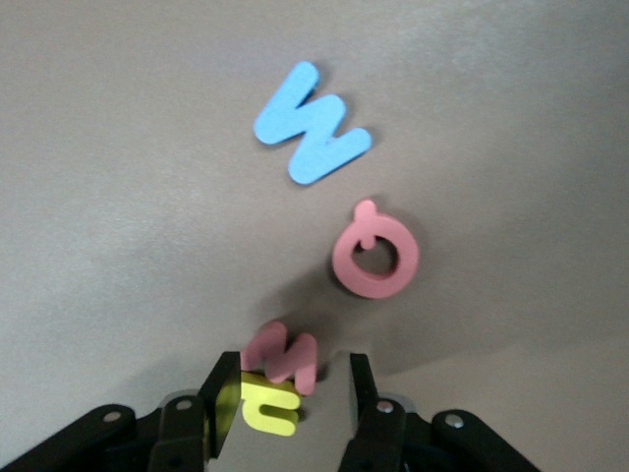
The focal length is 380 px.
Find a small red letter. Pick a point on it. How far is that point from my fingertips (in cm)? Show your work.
Where the fingertips would meet: pixel (293, 384), depth ≈ 16.4 cm
Small red letter: pixel (281, 356), depth ≈ 16.0 cm
Forward = object depth - fingertip depth = 16.0 - 16.4 = -0.4 cm
Right of the fingertips ≈ -0.5 cm
Down from the fingertips ≈ -1.3 cm
Total distance = √(forward² + right² + down²) = √((-0.4)² + (-0.5)² + (-1.3)²) = 1.4 cm
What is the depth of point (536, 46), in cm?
13.1
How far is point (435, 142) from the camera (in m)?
0.141
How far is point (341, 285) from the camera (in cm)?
15.8
